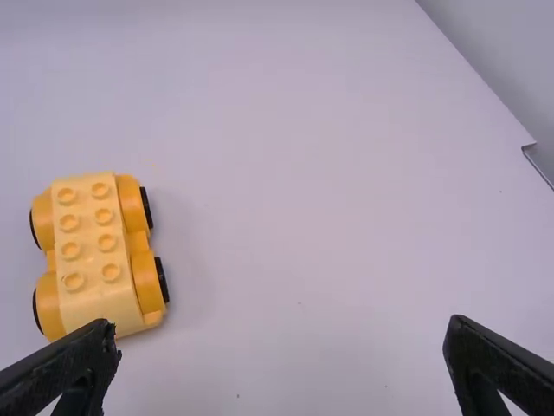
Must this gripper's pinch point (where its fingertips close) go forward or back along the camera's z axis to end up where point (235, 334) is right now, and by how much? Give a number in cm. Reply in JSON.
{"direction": "forward", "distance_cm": 10.2}

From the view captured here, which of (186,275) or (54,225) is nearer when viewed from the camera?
(54,225)

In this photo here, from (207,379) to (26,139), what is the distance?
0.201m

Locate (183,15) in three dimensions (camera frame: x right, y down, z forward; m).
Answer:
(-0.092, -0.193, 0.330)

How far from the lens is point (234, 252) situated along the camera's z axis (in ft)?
0.727

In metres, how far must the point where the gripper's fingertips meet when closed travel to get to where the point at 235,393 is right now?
0.110

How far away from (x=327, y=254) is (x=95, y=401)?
171 mm

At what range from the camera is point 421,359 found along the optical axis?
21.2 centimetres

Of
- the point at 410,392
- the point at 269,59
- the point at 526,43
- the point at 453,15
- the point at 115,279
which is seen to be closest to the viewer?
the point at 115,279

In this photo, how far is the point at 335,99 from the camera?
1.032 feet

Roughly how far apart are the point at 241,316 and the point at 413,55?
13.47 inches

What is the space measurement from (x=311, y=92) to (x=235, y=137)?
0.093 metres

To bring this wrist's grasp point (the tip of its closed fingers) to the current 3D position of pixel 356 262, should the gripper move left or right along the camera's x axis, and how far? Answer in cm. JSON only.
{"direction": "right", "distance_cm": 5.4}

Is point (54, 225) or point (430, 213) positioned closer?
point (54, 225)

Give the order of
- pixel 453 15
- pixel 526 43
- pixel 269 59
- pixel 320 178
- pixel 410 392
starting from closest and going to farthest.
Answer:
1. pixel 410 392
2. pixel 320 178
3. pixel 269 59
4. pixel 526 43
5. pixel 453 15

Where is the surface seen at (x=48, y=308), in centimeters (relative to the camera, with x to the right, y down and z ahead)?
(-10.5, 4.4, 15.4)

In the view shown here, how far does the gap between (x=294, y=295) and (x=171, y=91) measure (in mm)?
191

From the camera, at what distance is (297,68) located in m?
0.325

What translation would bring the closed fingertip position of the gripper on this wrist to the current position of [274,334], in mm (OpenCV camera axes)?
(-3, 38, 106)

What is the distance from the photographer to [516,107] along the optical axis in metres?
0.380

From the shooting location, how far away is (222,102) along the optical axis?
0.284 m

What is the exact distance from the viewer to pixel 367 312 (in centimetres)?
22.0

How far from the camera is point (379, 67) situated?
13.94 inches

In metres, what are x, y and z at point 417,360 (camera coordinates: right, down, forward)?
(0.087, 0.093, 0.211)

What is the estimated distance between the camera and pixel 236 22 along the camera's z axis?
341 mm

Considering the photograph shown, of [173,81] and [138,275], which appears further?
[173,81]

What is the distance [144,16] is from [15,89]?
13.5cm
